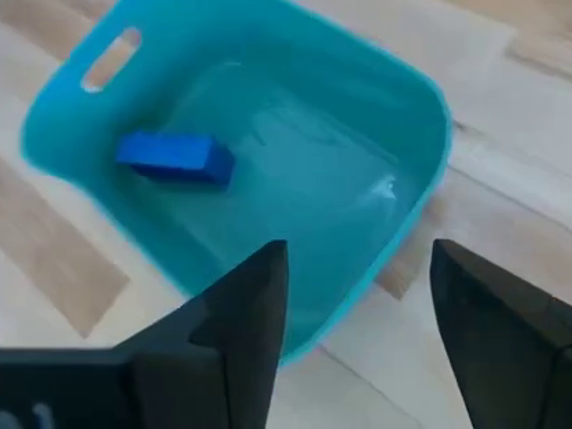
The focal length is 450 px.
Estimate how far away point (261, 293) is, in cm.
7.7
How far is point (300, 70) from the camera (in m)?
0.273
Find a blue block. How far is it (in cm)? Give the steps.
Pixel: (169, 156)
Endpoints: (117, 152), (235, 162)
Size in pixels = sqrt((235 - 117)**2 + (162 - 152)**2) = 118 px
True size ~ 7.4 cm
Distance = focal length * true size / size in pixels = 450 * 7.4 / 118 = 28.2 cm
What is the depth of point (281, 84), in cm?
29.4
